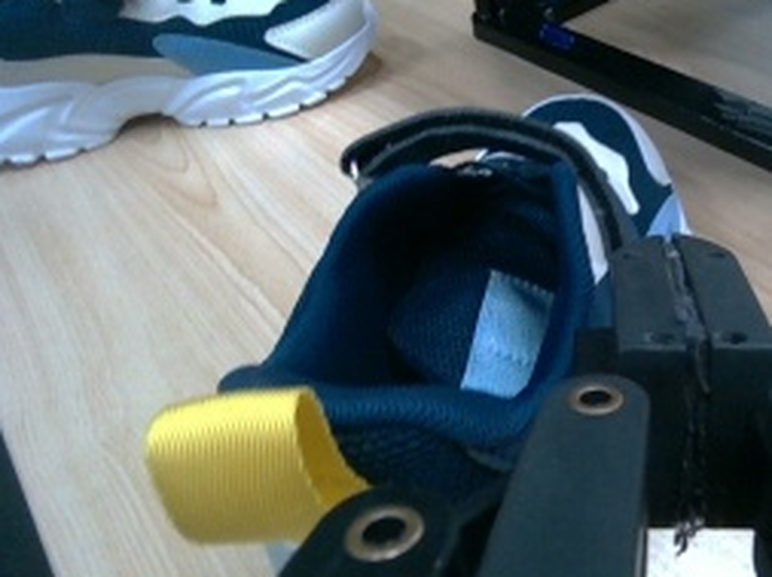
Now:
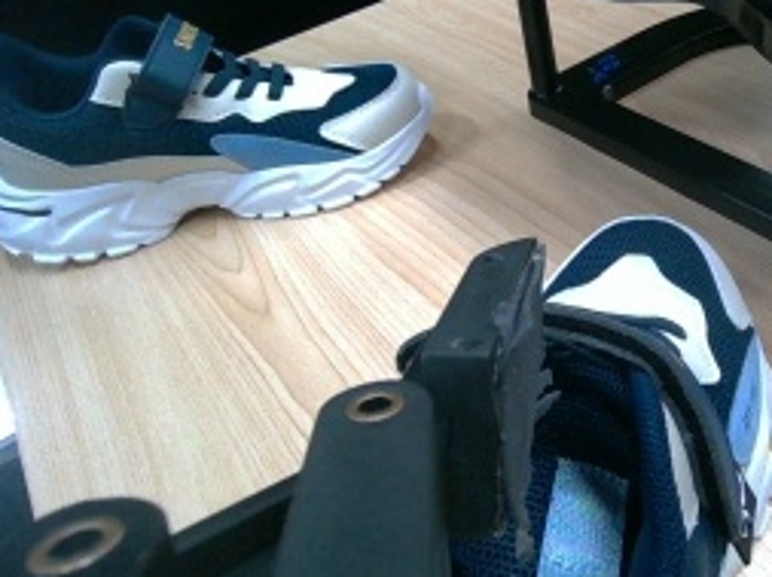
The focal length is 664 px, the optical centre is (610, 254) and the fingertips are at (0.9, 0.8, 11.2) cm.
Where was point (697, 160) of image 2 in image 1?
[632, 71]
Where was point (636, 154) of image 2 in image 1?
[574, 66]
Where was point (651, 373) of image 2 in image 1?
[568, 162]
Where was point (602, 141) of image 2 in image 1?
[542, 57]
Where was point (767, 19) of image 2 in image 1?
out of view
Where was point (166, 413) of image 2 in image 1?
[113, 289]
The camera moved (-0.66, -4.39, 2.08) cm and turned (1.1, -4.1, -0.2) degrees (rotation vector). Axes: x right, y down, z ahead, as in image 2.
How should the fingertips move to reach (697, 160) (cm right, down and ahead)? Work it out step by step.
In image 1: (632, 71)
Lens distortion: small
Corrected for the turn = (632, 71) rotated by (-1.1, 4.1, 0.2) degrees = (680, 84)
Parallax in y = 84 - 160 = -76 px
Pixels from centre = 84 - 254 = -170 px
Depth = (focal length · move down - pixels from centre · move ahead) / parallax = (664 · (-4.39) - (-170) · 2.08) / (-76) = (-2914.96 - (-353.6)) / (-76) = -2561.36 / (-76) = 33.7 cm
Right of the camera = (x - centre x) · depth / focal length = (697 - 610) · 33.7 / 664 = 4.4 cm
Down from the camera = (y - centre y) · depth / focal length = (160 - 254) · 33.7 / 664 = -4.8 cm
From the fingertips = (right, down, depth) - fingertips = (4.4, -4.8, 33.7) - (0.9, 0.8, 11.2) = (3.5, -5.6, 22.5) cm
Between the fingers? no
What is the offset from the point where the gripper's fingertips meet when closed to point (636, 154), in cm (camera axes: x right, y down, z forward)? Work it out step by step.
In image 1: (574, 66)
Lens distortion: small
Corrected for the turn = (574, 66) rotated by (-1.1, 4.1, 0.2) degrees = (622, 80)
Parallax in y = 80 - 154 = -74 px
Pixels from centre = 80 - 254 = -174 px
Depth = (focal length · move down - pixels from centre · move ahead) / parallax = (664 · (-4.39) - (-174) · 2.08) / (-74) = (-2914.96 - (-361.92)) / (-74) = -2553.04 / (-74) = 34.5 cm
Right of the camera = (x - centre x) · depth / focal length = (636 - 610) · 34.5 / 664 = 1.4 cm
Down from the camera = (y - centre y) · depth / focal length = (154 - 254) · 34.5 / 664 = -5.2 cm
From the fingertips = (right, down, depth) - fingertips = (1.4, -5.2, 34.5) - (0.9, 0.8, 11.2) = (0.5, -6.0, 23.3) cm
Between the fingers? no
